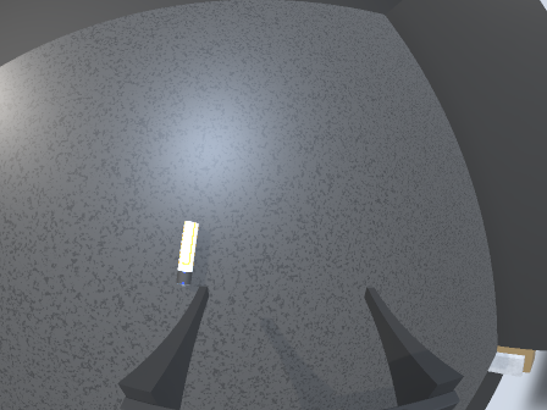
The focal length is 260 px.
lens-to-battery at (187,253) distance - 16.6 centimeters
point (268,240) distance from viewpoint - 20.3 centimeters
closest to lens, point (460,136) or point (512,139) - point (512,139)
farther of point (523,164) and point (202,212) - point (523,164)
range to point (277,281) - 20.0 centimeters
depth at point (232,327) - 17.9 centimeters
